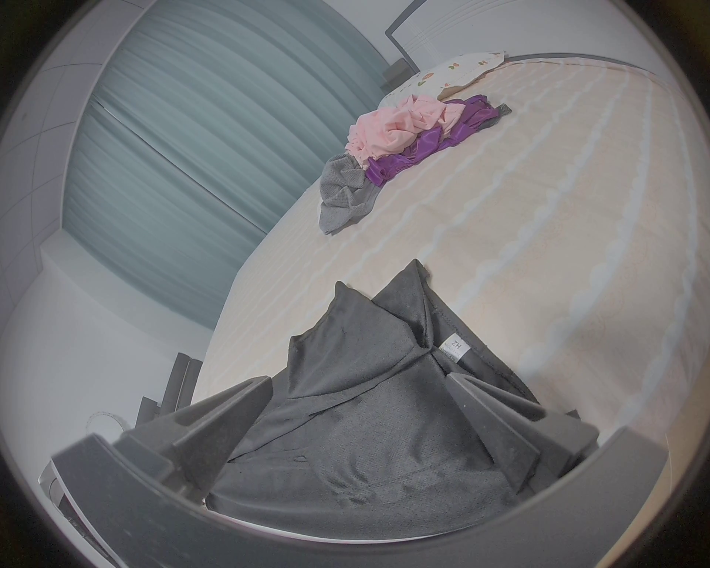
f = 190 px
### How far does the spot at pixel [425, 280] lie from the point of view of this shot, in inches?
7

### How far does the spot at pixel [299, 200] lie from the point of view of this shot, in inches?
45

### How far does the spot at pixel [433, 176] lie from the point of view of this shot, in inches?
11

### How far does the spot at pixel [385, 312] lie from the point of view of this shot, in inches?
7

